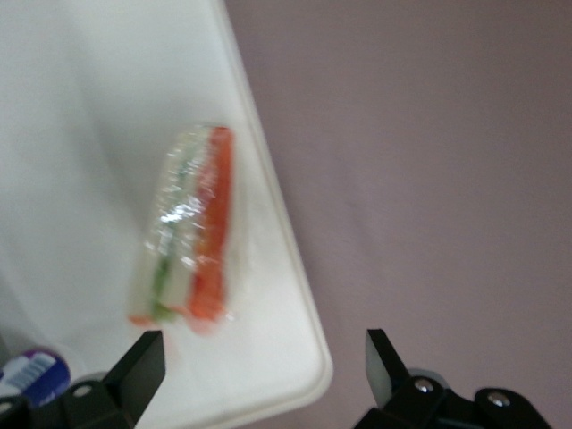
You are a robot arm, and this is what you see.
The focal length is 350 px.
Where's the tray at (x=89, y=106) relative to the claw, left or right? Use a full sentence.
Relative to the gripper, the tray at (x=89, y=106) is on the left.
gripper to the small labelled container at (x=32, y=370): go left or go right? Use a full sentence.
The side of the gripper that the small labelled container at (x=32, y=370) is on is the left.
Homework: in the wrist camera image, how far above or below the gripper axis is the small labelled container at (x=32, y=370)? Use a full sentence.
From the hand camera's perspective, the small labelled container at (x=32, y=370) is offset from the gripper centerline by 0.078 m down.
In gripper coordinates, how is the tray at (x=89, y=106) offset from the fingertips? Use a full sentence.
The fingertips will meet the tray at (x=89, y=106) after a gripper-frame move of 0.142 m to the left, 0.121 m up and 0.119 m forward.
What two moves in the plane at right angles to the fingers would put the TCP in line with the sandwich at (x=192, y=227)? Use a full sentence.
Before approaching the sandwich at (x=192, y=227), the arm must first move 0.047 m to the left and 0.040 m up.
